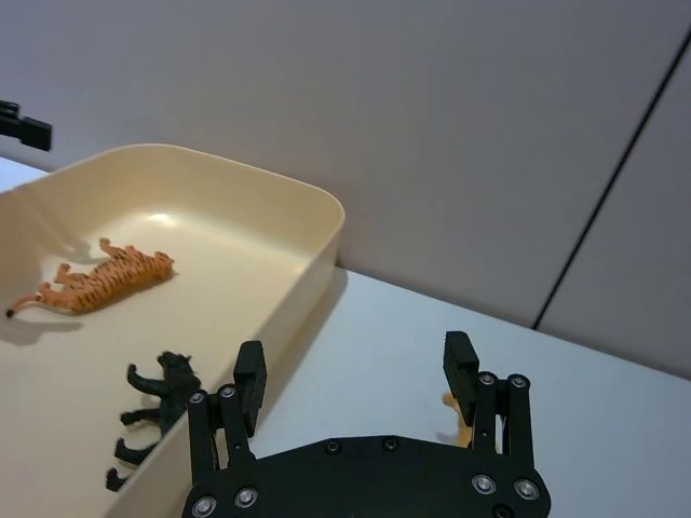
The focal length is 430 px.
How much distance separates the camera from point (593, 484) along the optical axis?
27.3 centimetres

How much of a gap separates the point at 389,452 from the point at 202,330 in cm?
26.1

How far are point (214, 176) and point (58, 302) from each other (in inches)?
6.88

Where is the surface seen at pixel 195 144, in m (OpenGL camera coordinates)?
(-0.146, 0.114, -0.419)

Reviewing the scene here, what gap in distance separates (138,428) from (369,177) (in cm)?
25.6

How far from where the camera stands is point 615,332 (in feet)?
1.177

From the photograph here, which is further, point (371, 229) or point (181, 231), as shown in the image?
point (181, 231)

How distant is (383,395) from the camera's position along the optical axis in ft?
1.026

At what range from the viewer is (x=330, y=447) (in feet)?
0.376

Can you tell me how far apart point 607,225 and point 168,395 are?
334 mm

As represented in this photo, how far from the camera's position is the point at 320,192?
1.254ft

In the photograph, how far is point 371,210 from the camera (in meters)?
0.387

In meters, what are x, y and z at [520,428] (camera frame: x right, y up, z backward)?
(0.054, -0.052, -0.130)

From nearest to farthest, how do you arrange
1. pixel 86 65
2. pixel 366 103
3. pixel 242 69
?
1. pixel 366 103
2. pixel 242 69
3. pixel 86 65

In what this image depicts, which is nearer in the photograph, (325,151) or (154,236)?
(325,151)

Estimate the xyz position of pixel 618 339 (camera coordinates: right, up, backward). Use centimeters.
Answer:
(23.5, -6.9, -36.1)

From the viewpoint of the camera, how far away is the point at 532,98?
28.8 cm

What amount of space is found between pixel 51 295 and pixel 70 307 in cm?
2.9

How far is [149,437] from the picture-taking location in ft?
0.875

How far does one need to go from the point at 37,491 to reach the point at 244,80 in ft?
1.052

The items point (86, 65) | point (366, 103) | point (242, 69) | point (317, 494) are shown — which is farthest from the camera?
point (86, 65)

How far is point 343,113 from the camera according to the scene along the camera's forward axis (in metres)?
0.345

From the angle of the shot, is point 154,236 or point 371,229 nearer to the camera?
point 371,229
